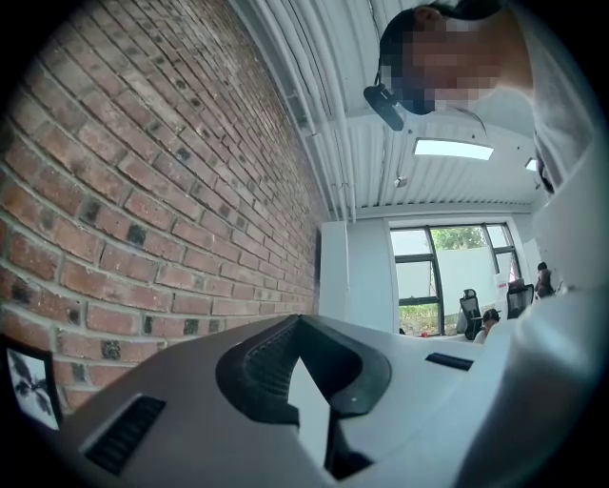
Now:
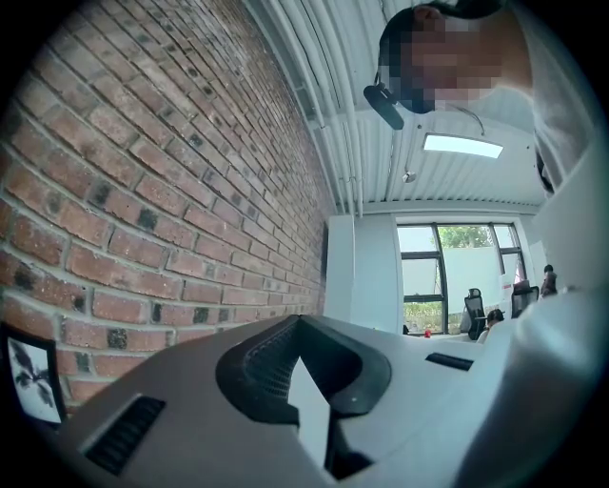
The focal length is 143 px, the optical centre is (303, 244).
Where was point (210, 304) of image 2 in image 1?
[200, 315]
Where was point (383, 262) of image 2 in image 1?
[376, 266]
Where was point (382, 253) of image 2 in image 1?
[375, 257]
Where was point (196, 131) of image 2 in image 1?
[183, 144]
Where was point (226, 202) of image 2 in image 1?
[215, 214]
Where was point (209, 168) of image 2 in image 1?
[197, 181]
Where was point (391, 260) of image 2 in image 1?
[385, 264]
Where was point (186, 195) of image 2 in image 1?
[173, 210]
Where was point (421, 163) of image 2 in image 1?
[412, 167]
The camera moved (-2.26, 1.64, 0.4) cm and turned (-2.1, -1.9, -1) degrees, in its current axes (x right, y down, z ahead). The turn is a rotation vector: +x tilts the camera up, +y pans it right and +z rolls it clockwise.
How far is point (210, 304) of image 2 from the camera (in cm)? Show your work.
Same point in image 1: (200, 315)
Lens distortion: too large to triangulate
Depth by eye ≈ 32.5 cm
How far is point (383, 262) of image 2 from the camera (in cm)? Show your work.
Same point in image 1: (376, 266)
Lens distortion: too large to triangulate
Depth by eye ≈ 236.2 cm
